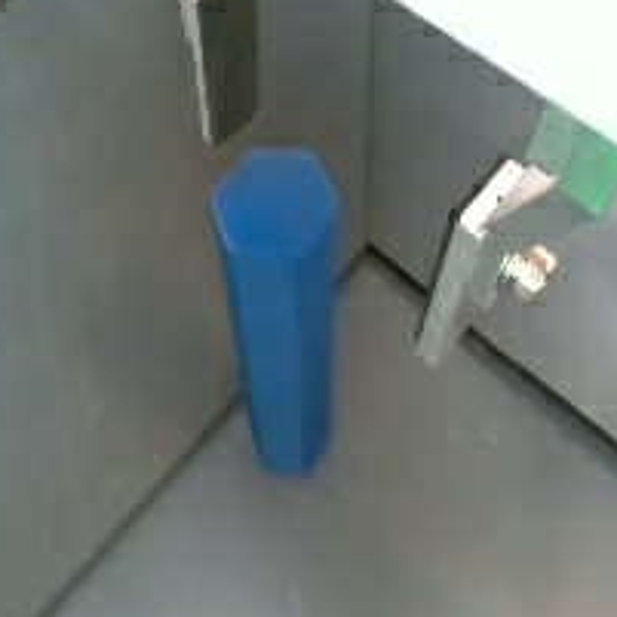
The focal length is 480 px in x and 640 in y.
depth at the spot at pixel 526,357 (inches):
12.2
the spot at pixel 69,72 depth (from camera) (inches):
10.0
camera range to the spot at pixel 422,458 (inches):
11.7
the spot at pixel 69,72 to the spot at pixel 422,458 dist (inches):
10.3
